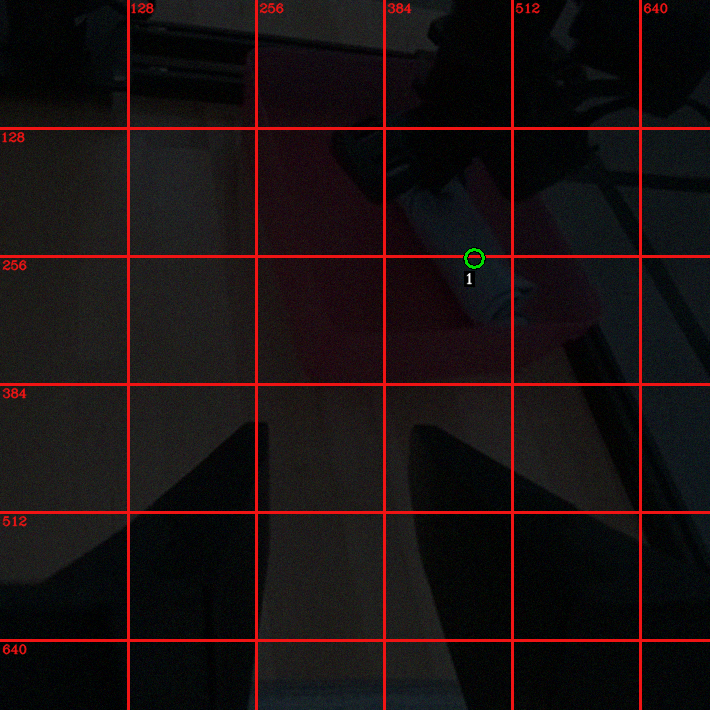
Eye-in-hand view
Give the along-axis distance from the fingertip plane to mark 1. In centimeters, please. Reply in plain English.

Close to 33.2 centimetres.

